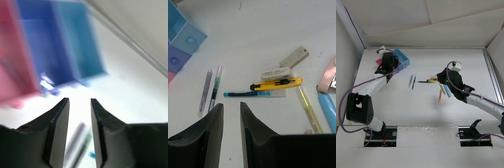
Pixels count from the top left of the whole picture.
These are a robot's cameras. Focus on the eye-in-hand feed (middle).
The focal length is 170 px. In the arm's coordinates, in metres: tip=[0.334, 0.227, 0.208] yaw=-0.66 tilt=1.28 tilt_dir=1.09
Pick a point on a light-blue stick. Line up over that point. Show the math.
Light-blue stick: at (332, 113)
Going straight down, the gripper lands at: (288, 125)
Gap right in the image ~ 0.073 m
Gap up in the image ~ 0.012 m
Image right, in the arm's axes = (cos(yaw), sin(yaw)) = (cos(-0.66), sin(-0.66)) = (0.790, -0.613)
Image up, in the arm's axes = (-sin(yaw), cos(yaw)) = (0.613, 0.790)
Move = gap right * image right + gap up * image up = 0.073 * (0.790, -0.613) + 0.012 * (0.613, 0.790) = (0.065, -0.035) m
Goal = tip + move = (0.334, 0.227) + (0.065, -0.035) = (0.399, 0.192) m
Length of the move = sqrt(0.065**2 + (-0.035)**2) = 0.074 m
Lined up before moving (within 0.02 m)? 0.074 >= 0.02, so no
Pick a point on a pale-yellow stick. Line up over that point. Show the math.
Pale-yellow stick: at (310, 115)
Going straight down, the gripper lands at: (288, 125)
Gap right in the image ~ 0.039 m
Gap up in the image ~ 0.013 m
Image right, in the arm's axes = (cos(yaw), sin(yaw)) = (cos(-0.66), sin(-0.66)) = (0.790, -0.613)
Image up, in the arm's axes = (-sin(yaw), cos(yaw)) = (0.613, 0.790)
Move = gap right * image right + gap up * image up = 0.039 * (0.790, -0.613) + 0.013 * (0.613, 0.790) = (0.039, -0.014) m
Goal = tip + move = (0.334, 0.227) + (0.039, -0.014) = (0.373, 0.213) m
Length of the move = sqrt(0.039**2 + (-0.014)**2) = 0.041 m
Lined up before moving (within 0.02 m)? 0.041 >= 0.02, so no
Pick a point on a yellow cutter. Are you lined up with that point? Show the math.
Yellow cutter: at (276, 84)
Going straight down, the gripper lands at: (288, 125)
Gap right in the image ~ -0.010 m
Gap up in the image ~ 0.077 m
Image right, in the arm's axes = (cos(yaw), sin(yaw)) = (cos(-0.66), sin(-0.66)) = (0.790, -0.613)
Image up, in the arm's axes = (-sin(yaw), cos(yaw)) = (0.613, 0.790)
Move = gap right * image right + gap up * image up = -0.010 * (0.790, -0.613) + 0.077 * (0.613, 0.790) = (0.039, 0.067) m
Goal = tip + move = (0.334, 0.227) + (0.039, 0.067) = (0.373, 0.294) m
Length of the move = sqrt(0.039**2 + 0.067**2) = 0.078 m
Lined up (within 0.02 m)? 0.078 >= 0.02, so no
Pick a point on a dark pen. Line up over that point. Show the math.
Dark pen: at (245, 94)
Going straight down, the gripper lands at: (288, 125)
Gap right in the image ~ -0.079 m
Gap up in the image ~ 0.069 m
Image right, in the arm's axes = (cos(yaw), sin(yaw)) = (cos(-0.66), sin(-0.66)) = (0.790, -0.613)
Image up, in the arm's axes = (-sin(yaw), cos(yaw)) = (0.613, 0.790)
Move = gap right * image right + gap up * image up = -0.079 * (0.790, -0.613) + 0.069 * (0.613, 0.790) = (-0.020, 0.103) m
Goal = tip + move = (0.334, 0.227) + (-0.020, 0.103) = (0.314, 0.330) m
Length of the move = sqrt((-0.020)**2 + 0.103**2) = 0.105 m
Lined up before moving (within 0.02 m)? 0.105 >= 0.02, so no
